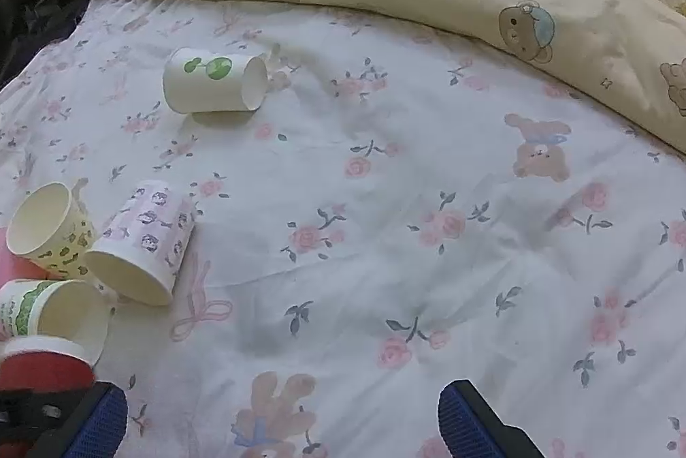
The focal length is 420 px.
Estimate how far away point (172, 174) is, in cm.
36.5
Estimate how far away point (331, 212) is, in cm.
29.2
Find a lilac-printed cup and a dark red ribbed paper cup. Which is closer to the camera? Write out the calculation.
Lilac-printed cup: at (137, 255), depth ≈ 25.7 cm
Dark red ribbed paper cup: at (35, 363), depth ≈ 18.4 cm
Comparison: 18.4 < 25.7
Closer to the camera: dark red ribbed paper cup
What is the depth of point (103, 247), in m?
0.25
